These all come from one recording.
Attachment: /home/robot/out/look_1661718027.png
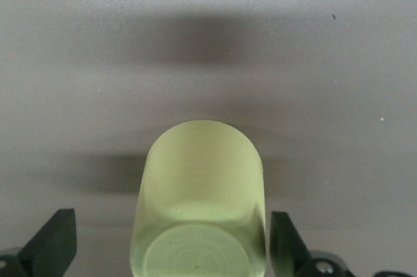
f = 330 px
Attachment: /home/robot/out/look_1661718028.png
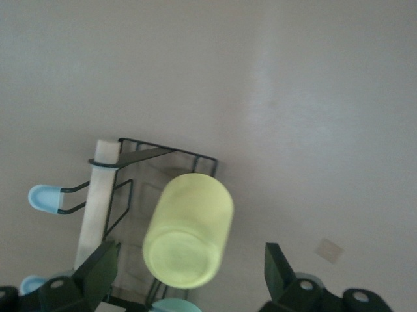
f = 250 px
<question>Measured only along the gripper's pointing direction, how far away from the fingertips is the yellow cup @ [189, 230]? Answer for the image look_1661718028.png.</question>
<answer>1.6 centimetres</answer>
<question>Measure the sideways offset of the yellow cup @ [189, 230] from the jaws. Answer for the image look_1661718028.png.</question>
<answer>0.4 centimetres to the left</answer>
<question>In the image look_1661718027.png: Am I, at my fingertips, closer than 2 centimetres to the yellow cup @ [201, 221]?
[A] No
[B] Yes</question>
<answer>[A]</answer>
